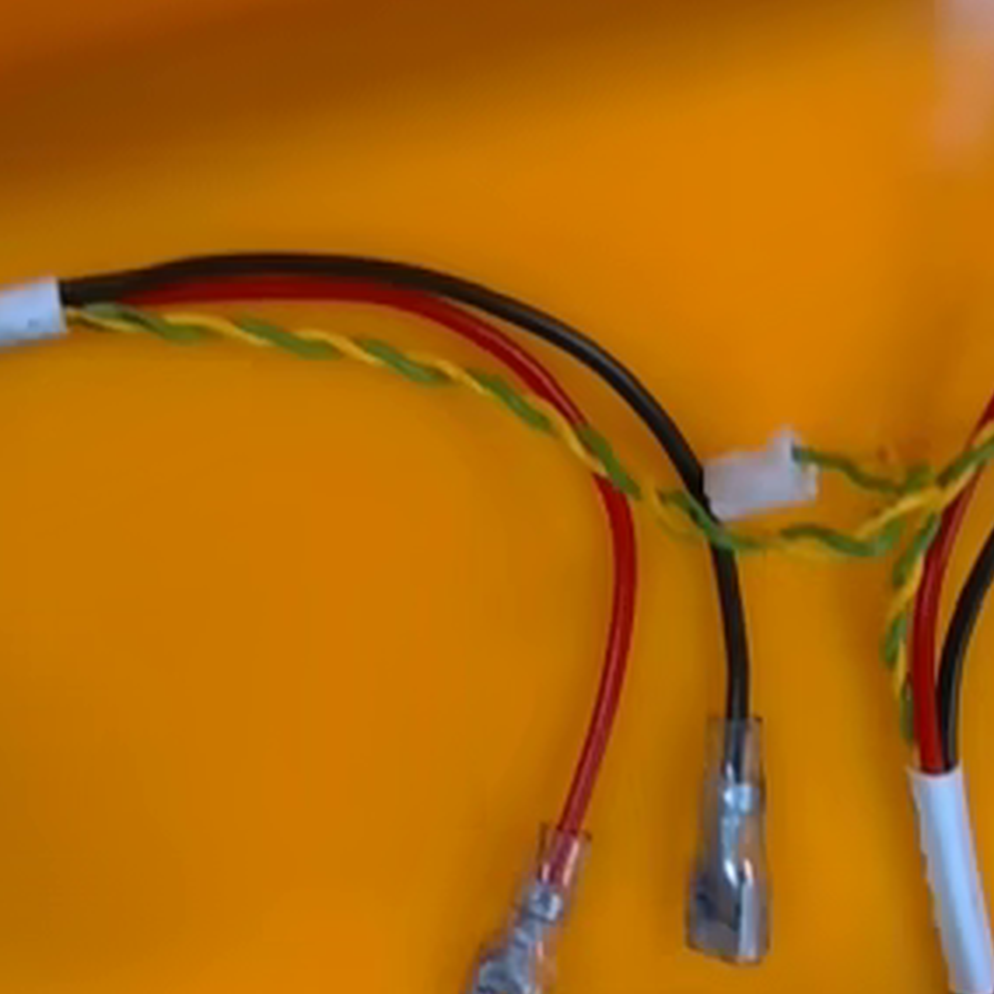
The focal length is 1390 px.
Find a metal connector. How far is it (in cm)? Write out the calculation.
Position in the image: (729, 873)
Edge pixels: (728, 722), (728, 960)
Size in pixels = 960 - 722 = 238 px
Real size ~ 2.2 cm
Distance = focal length * real size / size in pixels = 1390 * 2.2 / 238 = 12.8 cm
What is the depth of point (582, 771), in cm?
12.5
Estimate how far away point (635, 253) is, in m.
0.116
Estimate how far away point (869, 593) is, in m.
0.123
